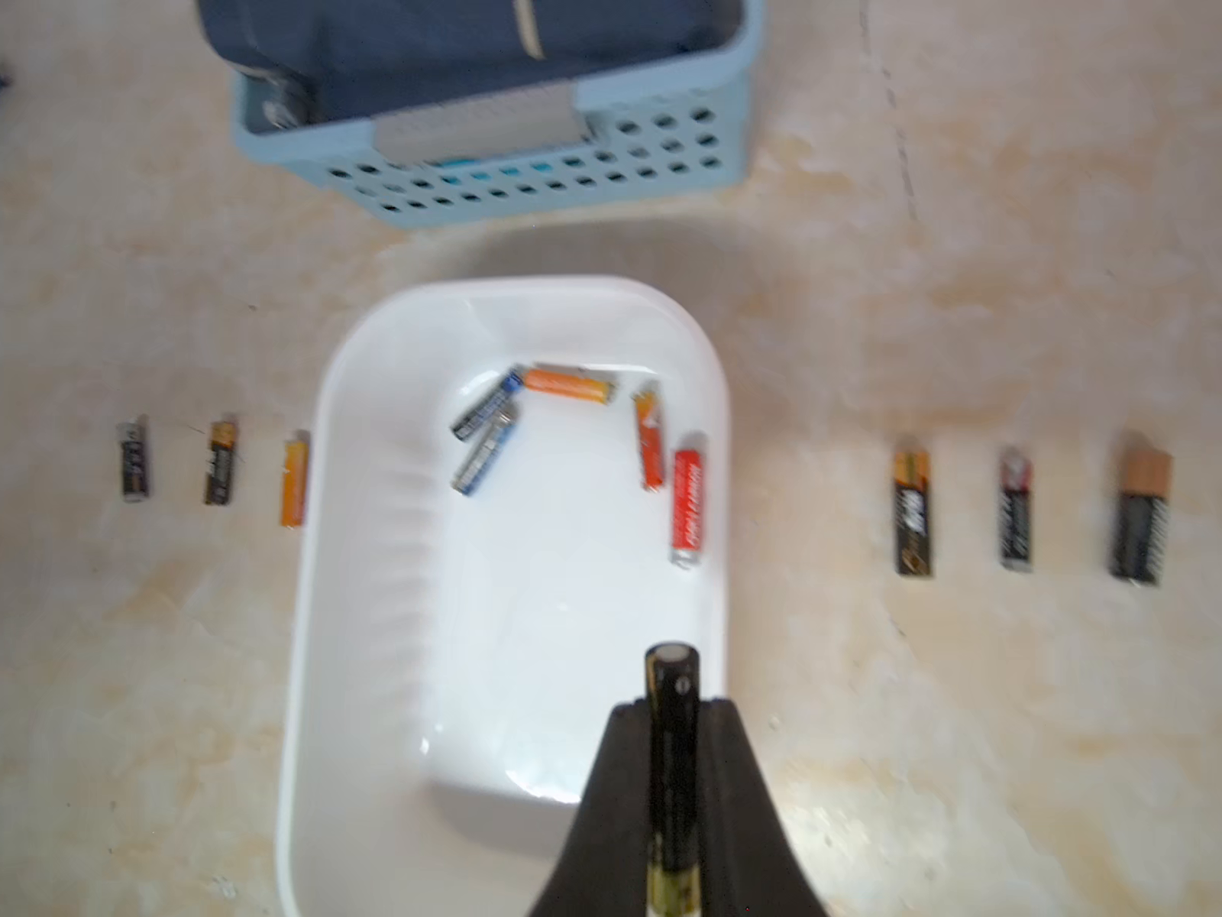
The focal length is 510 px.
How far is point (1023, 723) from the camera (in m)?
0.208
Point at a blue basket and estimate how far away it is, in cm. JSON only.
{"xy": [641, 97], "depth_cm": 17.6}
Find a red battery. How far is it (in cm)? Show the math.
Location: (686, 460)
Edges: (686, 567), (689, 449)
Span in pixels = sqrt((689 - 686)^2 + (567 - 449)^2) = 118 px
Actual span: about 5.0 cm
Distance from the camera = focal length * actual span / span in pixels = 510 * 5.0 / 118 = 21.6 cm
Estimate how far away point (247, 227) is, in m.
0.307
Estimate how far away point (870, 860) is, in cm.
21.4
